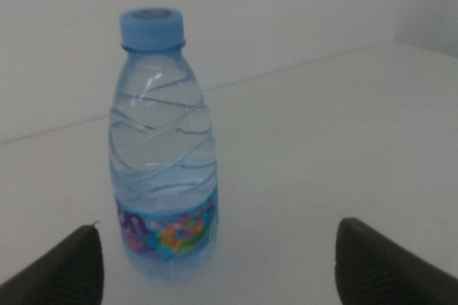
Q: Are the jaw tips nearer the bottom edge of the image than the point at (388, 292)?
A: no
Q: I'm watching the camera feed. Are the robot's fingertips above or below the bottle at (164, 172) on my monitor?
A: below
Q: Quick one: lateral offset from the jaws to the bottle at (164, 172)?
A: left: 2.7 cm
